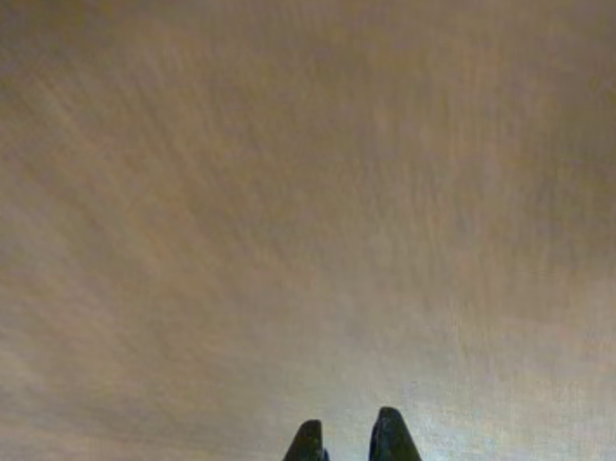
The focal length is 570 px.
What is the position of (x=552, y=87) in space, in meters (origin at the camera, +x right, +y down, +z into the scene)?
(0.079, -0.046, 0.178)

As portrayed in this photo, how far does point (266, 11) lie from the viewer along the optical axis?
16.3 cm

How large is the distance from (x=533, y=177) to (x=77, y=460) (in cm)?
17.1

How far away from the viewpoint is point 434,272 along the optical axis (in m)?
0.182

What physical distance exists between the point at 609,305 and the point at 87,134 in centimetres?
18.0

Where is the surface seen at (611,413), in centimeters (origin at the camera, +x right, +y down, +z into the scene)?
(11.3, 6.8, 20.0)

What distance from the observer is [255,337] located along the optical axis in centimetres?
17.7

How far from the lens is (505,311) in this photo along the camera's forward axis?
0.188 m

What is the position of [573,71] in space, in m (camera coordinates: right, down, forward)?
(0.086, -0.051, 0.179)

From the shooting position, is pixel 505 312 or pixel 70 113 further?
pixel 505 312

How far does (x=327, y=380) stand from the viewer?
0.182 meters

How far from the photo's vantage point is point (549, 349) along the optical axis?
0.630 feet

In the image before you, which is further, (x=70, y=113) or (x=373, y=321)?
(x=373, y=321)

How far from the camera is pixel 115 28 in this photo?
0.159 metres

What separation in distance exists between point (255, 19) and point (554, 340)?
14.4 centimetres

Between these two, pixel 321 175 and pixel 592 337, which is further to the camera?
pixel 592 337

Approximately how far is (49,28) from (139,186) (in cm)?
4.8

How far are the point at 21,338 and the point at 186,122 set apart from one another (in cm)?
8.0

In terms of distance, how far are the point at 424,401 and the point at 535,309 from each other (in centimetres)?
5.0

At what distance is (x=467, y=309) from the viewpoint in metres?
0.186

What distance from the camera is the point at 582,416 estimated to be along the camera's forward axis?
0.650 feet
